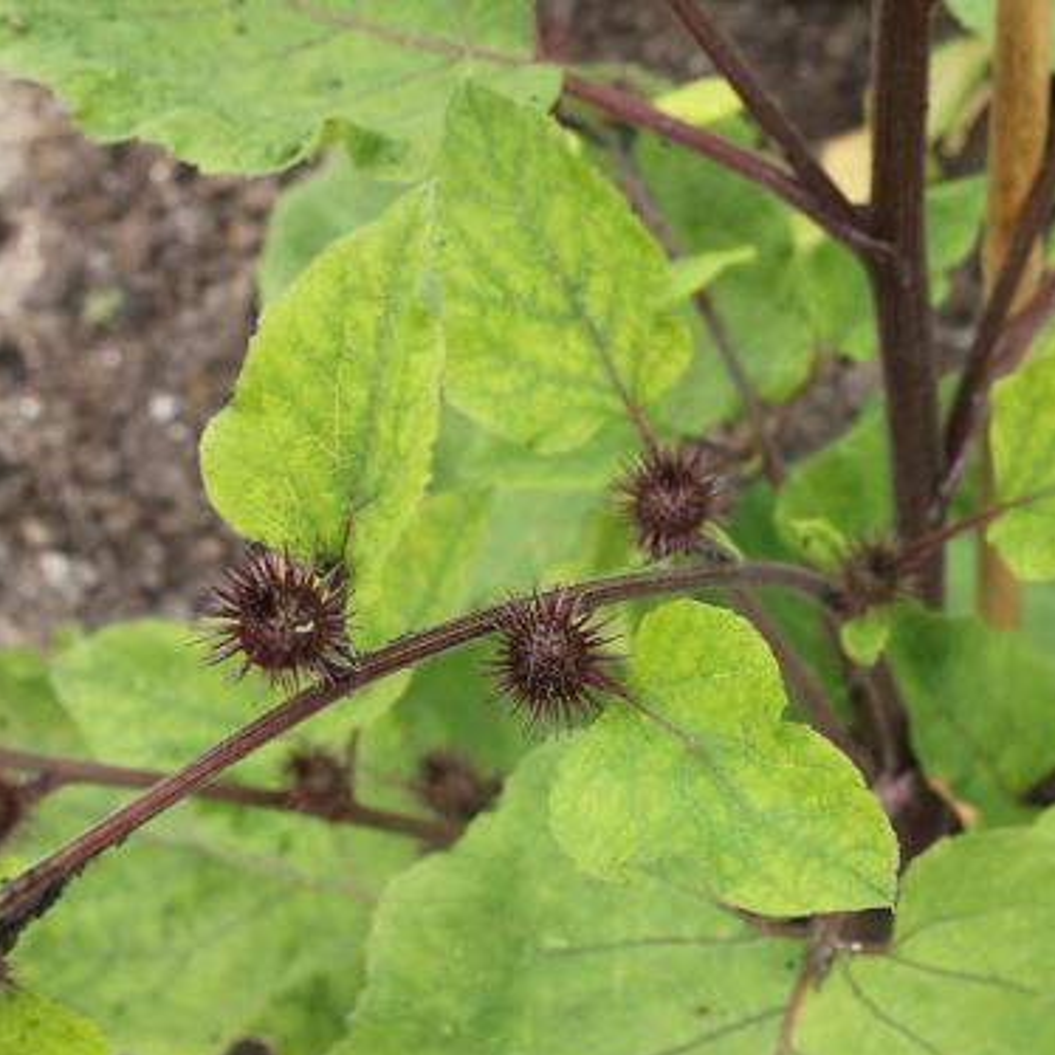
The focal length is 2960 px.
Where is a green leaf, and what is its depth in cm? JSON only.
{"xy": [339, 407], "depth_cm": 45.6}
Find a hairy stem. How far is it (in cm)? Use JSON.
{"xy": [297, 709], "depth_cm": 44.3}
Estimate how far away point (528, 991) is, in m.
0.591
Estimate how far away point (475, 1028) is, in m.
0.584
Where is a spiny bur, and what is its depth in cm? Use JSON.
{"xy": [283, 621], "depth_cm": 43.6}
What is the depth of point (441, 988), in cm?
58.6
